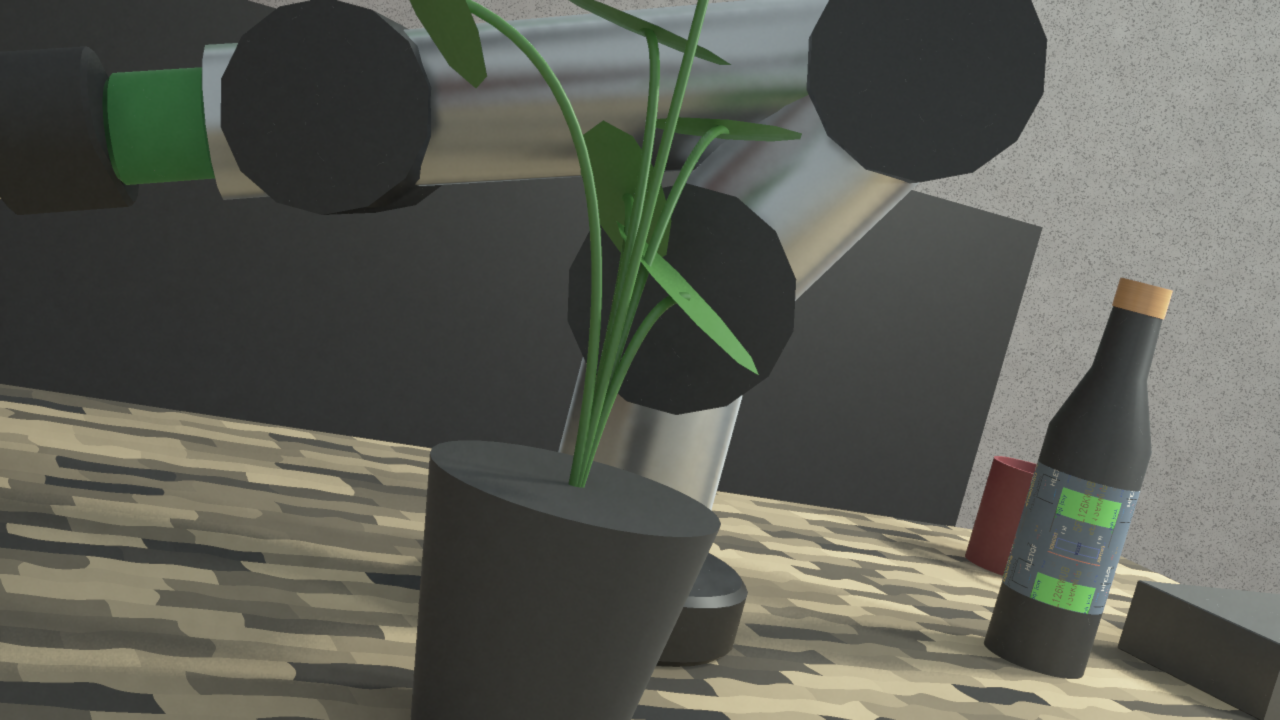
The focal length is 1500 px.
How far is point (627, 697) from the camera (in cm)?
54.5
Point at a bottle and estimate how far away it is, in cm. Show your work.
Position in the image: (1082, 499)
Edges: (1030, 669), (1146, 284)
Size in the image = √((1146 − 1030)² + (669 − 284)²) = 402 px
Physical size ≈ 23.1 cm
Depth = focal length × physical size ÷ size in the image = 1500 × 23.1 ÷ 402 = 86.2 cm
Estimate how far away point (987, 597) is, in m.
1.03
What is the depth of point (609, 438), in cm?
71.1
